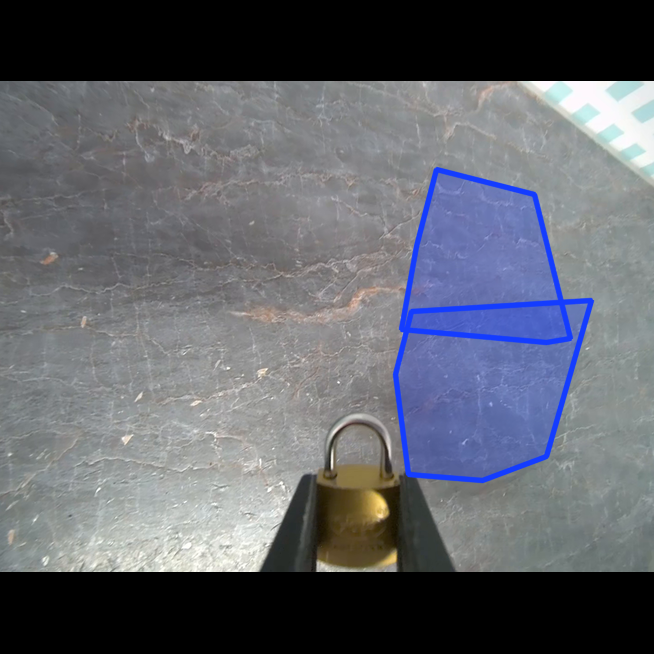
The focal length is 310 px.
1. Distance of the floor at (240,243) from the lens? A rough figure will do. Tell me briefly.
Maybe 234mm.
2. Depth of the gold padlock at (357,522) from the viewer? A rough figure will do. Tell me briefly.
Looks like 74mm.
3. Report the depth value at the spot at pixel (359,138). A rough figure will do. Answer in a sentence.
That's 271mm.
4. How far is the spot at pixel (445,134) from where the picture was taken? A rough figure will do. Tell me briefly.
Roughly 304mm from the viewpoint.
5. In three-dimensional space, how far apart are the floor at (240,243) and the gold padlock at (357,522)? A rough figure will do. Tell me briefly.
Best guess: 202mm.
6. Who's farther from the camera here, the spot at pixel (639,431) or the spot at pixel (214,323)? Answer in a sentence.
The spot at pixel (639,431) is further away.
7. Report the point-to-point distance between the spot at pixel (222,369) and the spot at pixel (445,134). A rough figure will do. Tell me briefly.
Somewhere around 302mm.
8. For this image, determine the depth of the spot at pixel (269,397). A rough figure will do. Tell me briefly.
Looks like 234mm.
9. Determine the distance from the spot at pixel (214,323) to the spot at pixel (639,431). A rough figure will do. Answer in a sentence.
It's about 544mm.
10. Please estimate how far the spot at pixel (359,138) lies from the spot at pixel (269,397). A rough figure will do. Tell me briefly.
Looks like 223mm.
